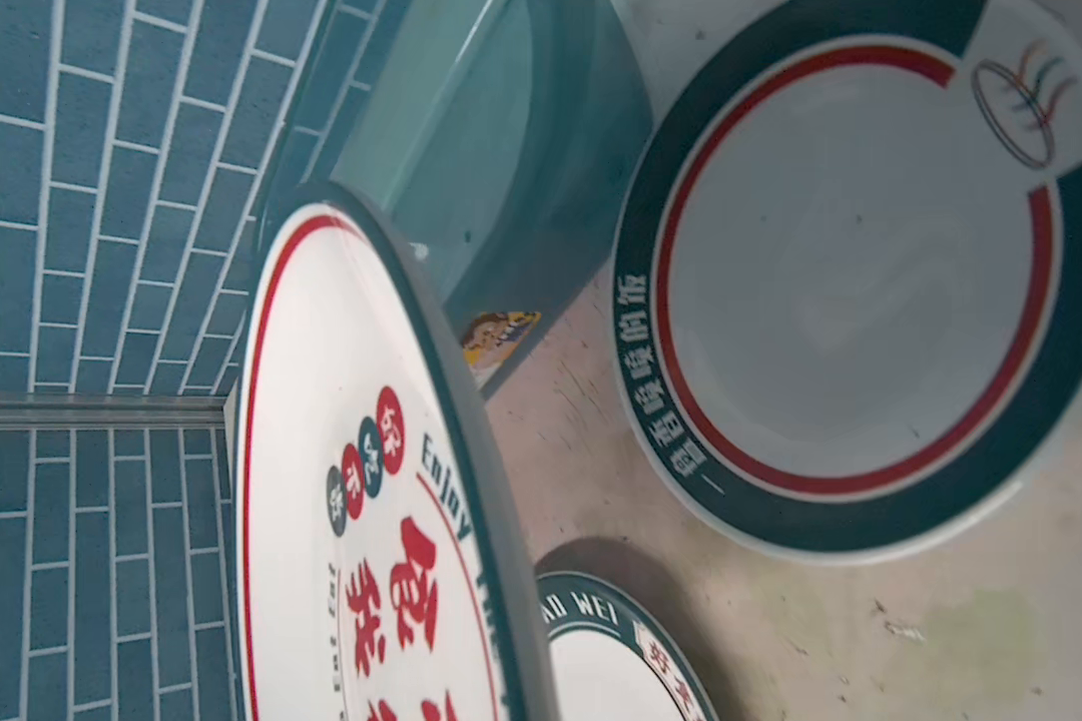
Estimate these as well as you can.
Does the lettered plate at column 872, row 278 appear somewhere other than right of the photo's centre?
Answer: no
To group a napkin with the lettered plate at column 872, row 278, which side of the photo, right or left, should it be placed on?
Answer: right
